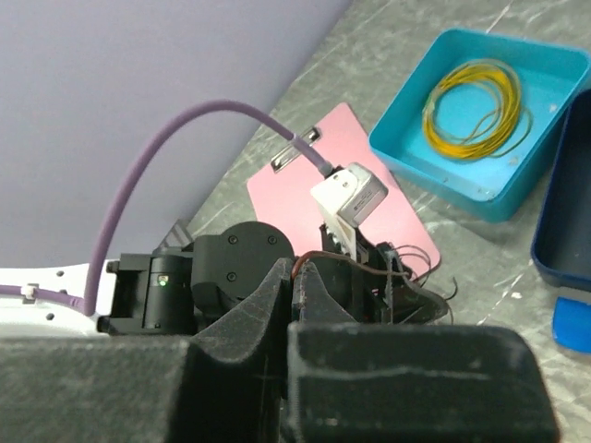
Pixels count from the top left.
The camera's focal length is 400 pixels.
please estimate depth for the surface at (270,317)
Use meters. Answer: 0.089
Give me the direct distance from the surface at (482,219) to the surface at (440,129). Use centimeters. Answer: 13.6
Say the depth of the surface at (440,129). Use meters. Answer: 0.501
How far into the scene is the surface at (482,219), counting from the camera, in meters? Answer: 0.431
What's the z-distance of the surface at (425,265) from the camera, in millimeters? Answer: 456
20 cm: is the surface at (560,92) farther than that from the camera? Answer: Yes.
